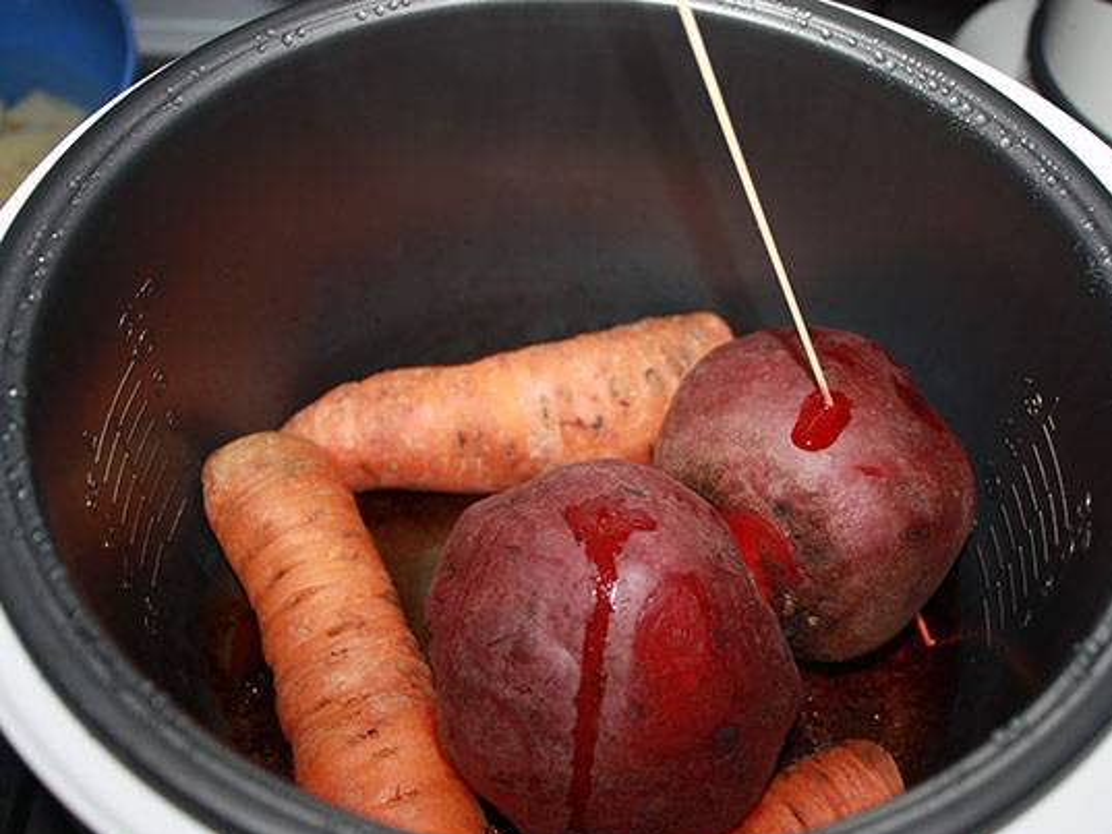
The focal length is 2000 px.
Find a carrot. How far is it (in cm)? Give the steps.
Pixel: (512, 408)
Edge pixels: (284, 429), (727, 338)
Span in the image = √((727 - 284)² + (429 - 338)²) = 452 px
True span ≈ 13.2 cm
Distance from the camera = focal length × true span / span in the image = 2000 × 13.2 / 452 = 58.4 cm
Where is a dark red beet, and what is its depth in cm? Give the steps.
Pixel: (825, 483)
Edge pixels: (725, 346), (916, 607)
Span in the image = √((916 - 725)² + (607 - 346)²) = 323 px
True span ≈ 8.4 cm
Distance from the camera = focal length × true span / span in the image = 2000 × 8.4 / 323 = 52.0 cm
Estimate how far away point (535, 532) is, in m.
0.479
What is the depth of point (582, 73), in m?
0.561
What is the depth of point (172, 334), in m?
0.541
